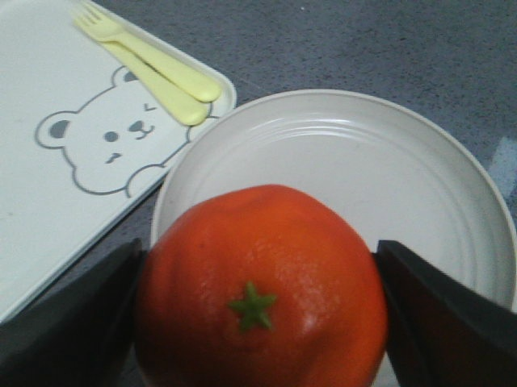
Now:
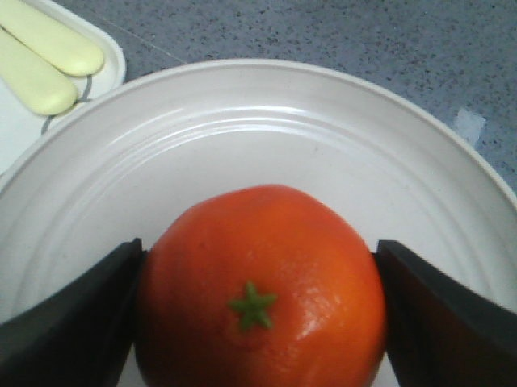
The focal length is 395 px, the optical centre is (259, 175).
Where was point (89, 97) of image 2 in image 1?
[213, 115]
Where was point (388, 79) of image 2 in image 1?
[409, 101]
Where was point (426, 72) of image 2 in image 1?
[436, 96]
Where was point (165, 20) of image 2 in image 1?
[254, 65]
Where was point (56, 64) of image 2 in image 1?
[192, 95]
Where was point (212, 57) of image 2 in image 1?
[286, 89]
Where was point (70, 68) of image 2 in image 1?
[201, 96]
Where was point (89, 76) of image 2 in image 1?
[211, 102]
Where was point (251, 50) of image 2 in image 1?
[313, 83]
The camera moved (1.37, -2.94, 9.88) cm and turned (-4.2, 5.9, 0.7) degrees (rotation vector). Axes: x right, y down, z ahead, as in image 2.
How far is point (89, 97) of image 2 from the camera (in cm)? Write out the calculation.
Same point in image 1: (213, 115)
Lens distortion: small
With the camera's turn undone = (213, 115) rotated by (4.2, -5.9, -0.7) degrees = (169, 84)
Parallax in x = 169 - 89 = 80 px
Pixels from centre = 169 - 259 = -90 px
Depth = (focal length * move right - pixels from centre * move ahead) / parallax = (395 * 1.37 - (-90) * 9.88) / 80 = (541.15 - (-889.2)) / 80 = 1430.35 / 80 = 17.9 cm
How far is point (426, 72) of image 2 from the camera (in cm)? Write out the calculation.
Same point in image 1: (436, 96)
Lens distortion: small
With the camera's turn undone = (436, 96) rotated by (4.2, -5.9, -0.7) degrees = (391, 67)
Parallax in x = 391 - 426 = -35 px
Pixels from centre = 391 - 259 = 132 px
Depth = (focal length * move right - pixels from centre * move ahead) / parallax = (395 * 1.37 - 132 * 9.88) / (-35) = (541.15 - 1304.16) / (-35) = -763.01 / (-35) = 21.8 cm
